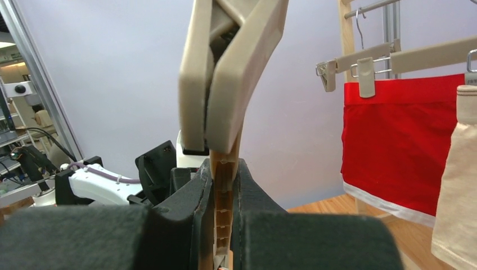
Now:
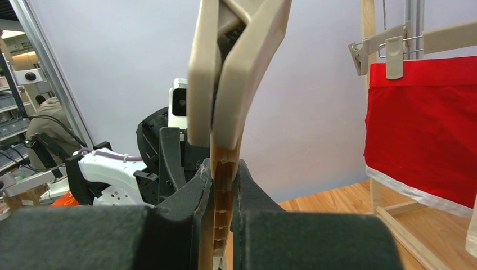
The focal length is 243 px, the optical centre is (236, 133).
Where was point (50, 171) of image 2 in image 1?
[37, 184]
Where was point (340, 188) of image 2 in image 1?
[327, 199]
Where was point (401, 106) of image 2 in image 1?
[375, 122]
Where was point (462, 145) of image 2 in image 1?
[430, 159]
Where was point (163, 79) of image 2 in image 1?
[154, 93]
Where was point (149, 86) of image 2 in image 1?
[140, 100]
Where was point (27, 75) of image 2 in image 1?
[17, 88]
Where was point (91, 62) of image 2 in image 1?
[82, 75]
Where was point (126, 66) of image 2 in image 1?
[116, 79]
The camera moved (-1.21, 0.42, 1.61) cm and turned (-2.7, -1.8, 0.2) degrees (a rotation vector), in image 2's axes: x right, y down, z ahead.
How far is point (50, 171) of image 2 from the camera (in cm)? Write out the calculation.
Same point in image 1: (37, 184)
Lens distortion: small
Corrected for the turn = (37, 184) rotated by (2.7, 1.8, -0.2) degrees = (51, 172)
Shift in x = 51 - 50 = 1 px, too small to triangulate
Depth ≈ 72.0 cm
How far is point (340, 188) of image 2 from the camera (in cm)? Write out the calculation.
Same point in image 1: (327, 199)
Lens distortion: small
Corrected for the turn = (327, 199) rotated by (2.7, 1.8, -0.2) degrees = (335, 187)
Shift in x = 335 - 340 = -5 px, too small to triangulate
Depth ≈ 81.8 cm
